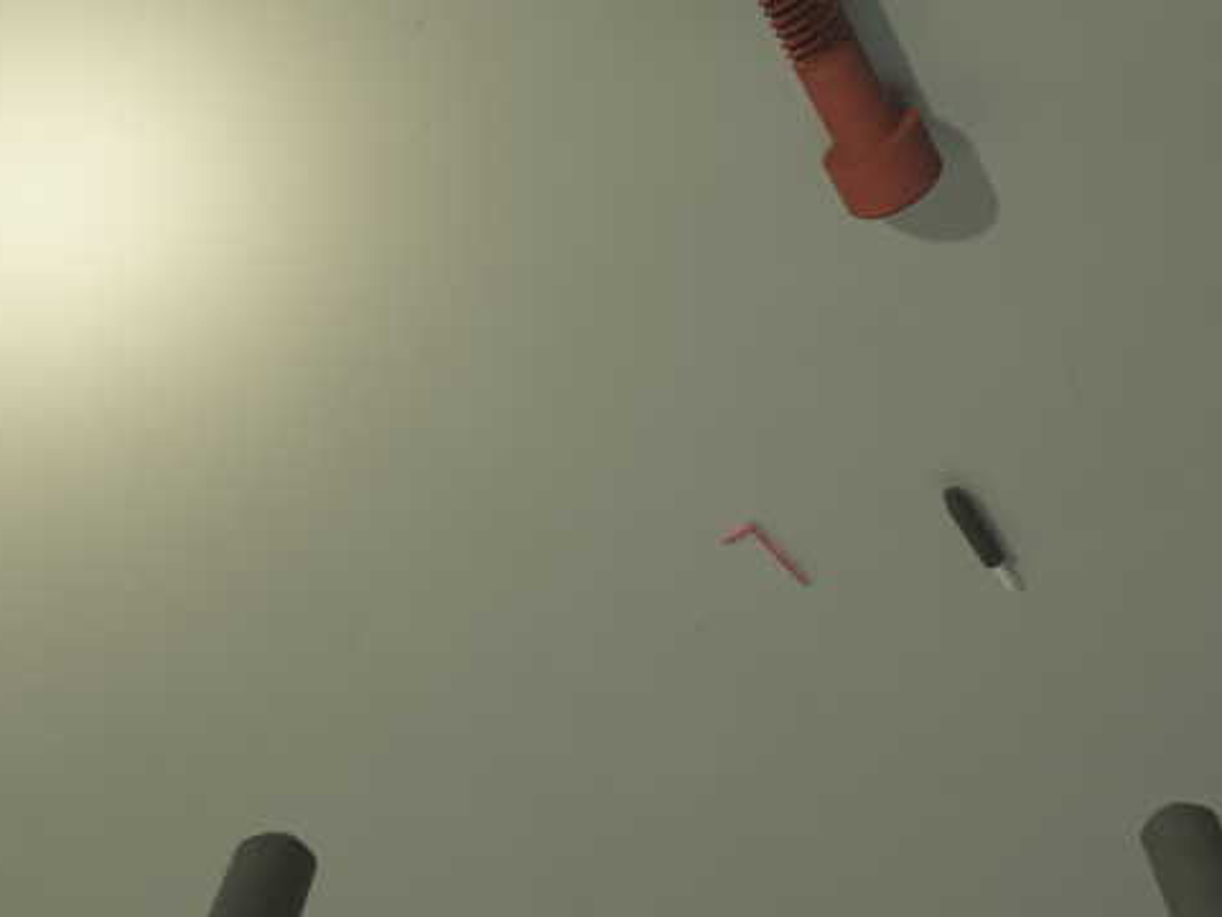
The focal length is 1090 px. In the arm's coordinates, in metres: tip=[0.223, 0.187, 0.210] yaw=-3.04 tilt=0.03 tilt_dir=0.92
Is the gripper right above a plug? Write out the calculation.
Plug: at (978, 533)
Where the gripper would land: (732, 150)
Gap right in the picture ≈ 0.090 m
Gap up in the picture ≈ -0.145 m
Picture right, in the arm's axes = (cos(yaw), sin(yaw)) = (cos(-3.04), sin(-3.04)) = (-0.995, -0.101)
Picture up, in the arm's axes = (-sin(yaw), cos(yaw)) = (0.101, -0.995)
Move = gap right × picture right + gap up × picture up = 0.090 × (-0.995, -0.101) + (-0.145) × (0.101, -0.995) = (-0.104, 0.135) m
New position = tip + move = (0.223, 0.187) + (-0.104, 0.135) = (0.119, 0.322) m
Length of the move = √((-0.104)² + 0.135²) = 0.170 m
Lined up (within 0.02 m)? 0.170 ≥ 0.02, so no
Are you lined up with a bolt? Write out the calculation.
Bolt: at (856, 113)
Where the gripper would land: (732, 150)
Gap right in the picture ≈ 0.034 m
Gap up in the picture ≈ 0.019 m
Picture right, in the arm's axes = (cos(yaw), sin(yaw)) = (cos(-3.04), sin(-3.04)) = (-0.995, -0.101)
Picture up, in the arm's axes = (-sin(yaw), cos(yaw)) = (0.101, -0.995)
Move = gap right × picture right + gap up × picture up = 0.034 × (-0.995, -0.101) + 0.019 × (0.101, -0.995) = (-0.032, -0.022) m
New position = tip + move = (0.223, 0.187) + (-0.032, -0.022) = (0.191, 0.165) m
Length of the move = √((-0.032)² + (-0.022)²) = 0.039 m
Lined up (within 0.02 m)? 0.039 ≥ 0.02, so no
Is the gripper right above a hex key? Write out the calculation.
Hex key: at (770, 546)
Where the gripper would land: (732, 150)
Gap right in the picture ≈ 0.012 m
Gap up in the picture ≈ -0.155 m
Picture right, in the arm's axes = (cos(yaw), sin(yaw)) = (cos(-3.04), sin(-3.04)) = (-0.995, -0.101)
Picture up, in the arm's axes = (-sin(yaw), cos(yaw)) = (0.101, -0.995)
Move = gap right × picture right + gap up × picture up = 0.012 × (-0.995, -0.101) + (-0.155) × (0.101, -0.995) = (-0.028, 0.153) m
New position = tip + move = (0.223, 0.187) + (-0.028, 0.153) = (0.195, 0.340) m
Length of the move = √((-0.028)² + 0.153²) = 0.156 m
Lined up (within 0.02 m)? 0.156 ≥ 0.02, so no
